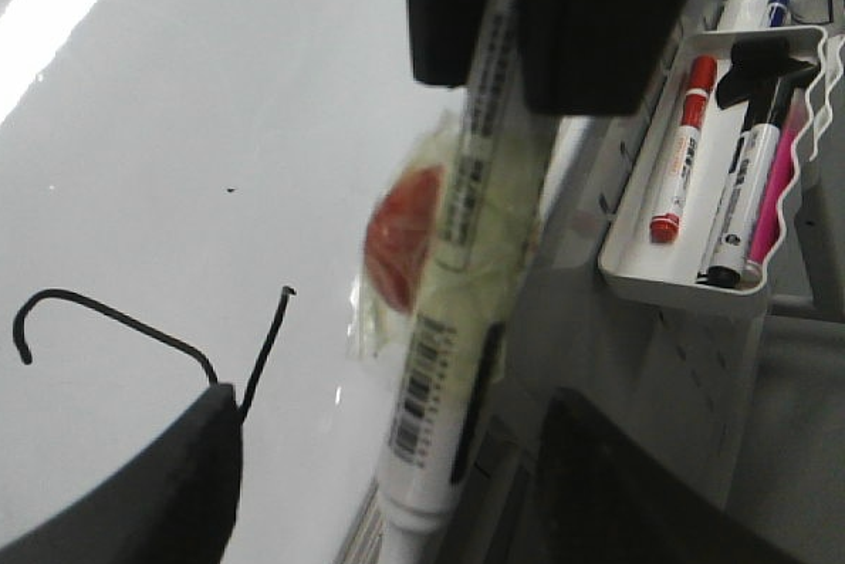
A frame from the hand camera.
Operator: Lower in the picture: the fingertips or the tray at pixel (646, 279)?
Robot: The fingertips
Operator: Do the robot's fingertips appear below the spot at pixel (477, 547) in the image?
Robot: No
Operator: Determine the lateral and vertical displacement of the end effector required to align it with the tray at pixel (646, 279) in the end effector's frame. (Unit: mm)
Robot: Right: 142 mm; down: 83 mm
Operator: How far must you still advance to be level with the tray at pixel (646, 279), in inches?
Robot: 9.8 in
